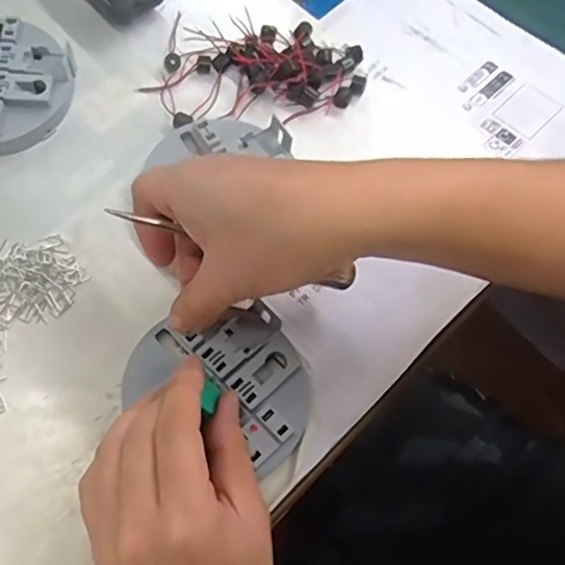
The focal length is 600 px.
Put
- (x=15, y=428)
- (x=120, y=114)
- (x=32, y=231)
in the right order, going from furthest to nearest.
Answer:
1. (x=120, y=114)
2. (x=32, y=231)
3. (x=15, y=428)

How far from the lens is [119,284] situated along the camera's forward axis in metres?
0.363

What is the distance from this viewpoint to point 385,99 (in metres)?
0.437

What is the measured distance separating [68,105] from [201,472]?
27.8 cm

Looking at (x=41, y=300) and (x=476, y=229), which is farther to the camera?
(x=41, y=300)

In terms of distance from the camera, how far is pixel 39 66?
0.399m

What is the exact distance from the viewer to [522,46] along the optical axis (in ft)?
1.524

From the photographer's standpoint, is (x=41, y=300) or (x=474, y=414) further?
(x=474, y=414)

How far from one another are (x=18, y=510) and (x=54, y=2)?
0.363 meters

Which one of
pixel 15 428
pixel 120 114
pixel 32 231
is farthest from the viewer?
pixel 120 114

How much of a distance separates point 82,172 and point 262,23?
17.5 centimetres

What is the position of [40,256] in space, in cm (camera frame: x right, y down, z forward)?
(-15.2, -1.6, 36.3)

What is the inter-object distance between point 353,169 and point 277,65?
0.600 feet

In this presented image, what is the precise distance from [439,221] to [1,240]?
26.4 centimetres

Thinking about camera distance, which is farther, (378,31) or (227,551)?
(378,31)

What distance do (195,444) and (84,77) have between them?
0.950 ft

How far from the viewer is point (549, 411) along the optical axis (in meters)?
0.805

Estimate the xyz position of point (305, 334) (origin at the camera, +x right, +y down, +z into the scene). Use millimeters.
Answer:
(13, 32, 362)

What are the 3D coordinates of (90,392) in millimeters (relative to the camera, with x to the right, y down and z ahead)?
(-112, 64, 334)

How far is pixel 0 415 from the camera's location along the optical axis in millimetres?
323

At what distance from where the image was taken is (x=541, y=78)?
44.8cm

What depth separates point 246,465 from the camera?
291 mm

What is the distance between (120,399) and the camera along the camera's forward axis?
0.331m
